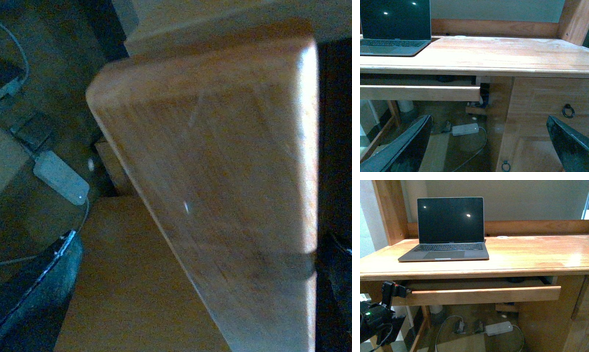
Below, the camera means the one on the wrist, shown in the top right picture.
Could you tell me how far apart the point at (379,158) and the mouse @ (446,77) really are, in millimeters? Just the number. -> 338
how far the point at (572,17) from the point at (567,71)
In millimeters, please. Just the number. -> 471
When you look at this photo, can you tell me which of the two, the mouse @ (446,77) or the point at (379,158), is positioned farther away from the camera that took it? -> mouse @ (446,77)
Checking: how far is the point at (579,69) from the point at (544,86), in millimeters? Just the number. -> 100
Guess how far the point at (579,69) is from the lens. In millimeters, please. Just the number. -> 395
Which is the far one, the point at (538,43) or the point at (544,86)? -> point at (538,43)
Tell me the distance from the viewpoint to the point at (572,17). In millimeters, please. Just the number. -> 682
